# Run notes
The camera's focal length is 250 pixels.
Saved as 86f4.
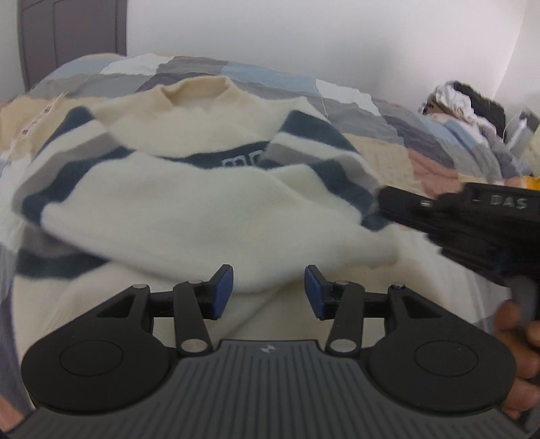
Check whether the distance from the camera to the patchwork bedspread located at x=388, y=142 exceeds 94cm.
Nope.
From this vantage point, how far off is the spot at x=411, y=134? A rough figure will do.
About 53cm.
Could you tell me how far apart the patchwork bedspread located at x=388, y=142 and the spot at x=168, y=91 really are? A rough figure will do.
About 43cm.
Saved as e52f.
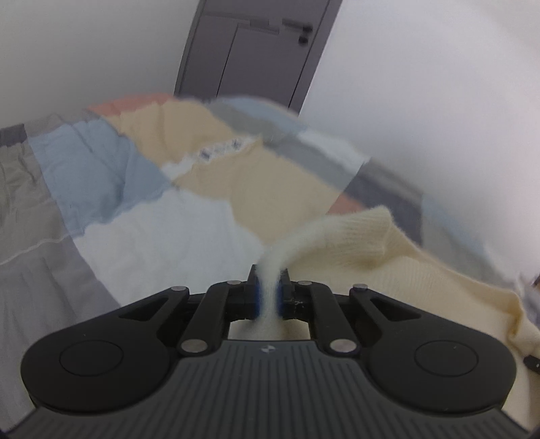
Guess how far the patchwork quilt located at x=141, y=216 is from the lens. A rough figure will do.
About 24cm.
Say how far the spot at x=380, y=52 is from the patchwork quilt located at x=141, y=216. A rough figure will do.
About 117cm.
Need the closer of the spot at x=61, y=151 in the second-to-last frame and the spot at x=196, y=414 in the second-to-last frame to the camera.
The spot at x=196, y=414 in the second-to-last frame.
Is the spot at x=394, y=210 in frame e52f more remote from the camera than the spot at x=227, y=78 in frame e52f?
Nope.
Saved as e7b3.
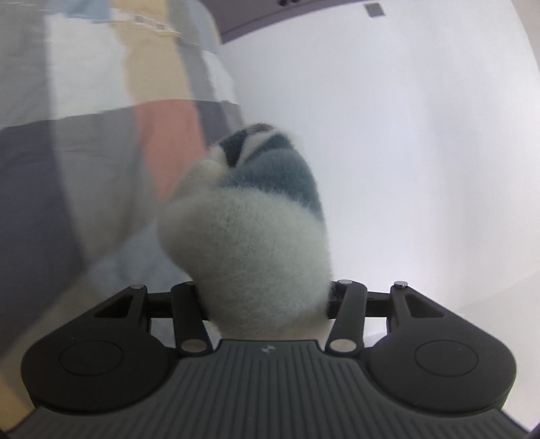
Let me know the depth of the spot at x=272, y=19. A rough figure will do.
About 111cm.
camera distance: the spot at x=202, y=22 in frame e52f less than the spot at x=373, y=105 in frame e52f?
Nope.
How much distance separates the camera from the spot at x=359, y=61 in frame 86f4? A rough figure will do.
About 104cm.
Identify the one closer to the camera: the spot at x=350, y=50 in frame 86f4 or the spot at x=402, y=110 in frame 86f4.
The spot at x=402, y=110 in frame 86f4.
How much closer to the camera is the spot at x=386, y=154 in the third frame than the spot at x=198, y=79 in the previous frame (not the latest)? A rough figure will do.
23cm.
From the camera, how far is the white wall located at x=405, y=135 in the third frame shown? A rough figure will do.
About 120cm.
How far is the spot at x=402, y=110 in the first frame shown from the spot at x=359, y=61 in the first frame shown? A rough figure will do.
About 58cm.
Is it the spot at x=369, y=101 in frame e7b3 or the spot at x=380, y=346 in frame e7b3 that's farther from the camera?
The spot at x=369, y=101 in frame e7b3.
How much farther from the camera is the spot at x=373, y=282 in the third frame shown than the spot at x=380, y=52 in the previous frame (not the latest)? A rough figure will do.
60cm.
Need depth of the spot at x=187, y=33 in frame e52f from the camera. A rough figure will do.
About 136cm.
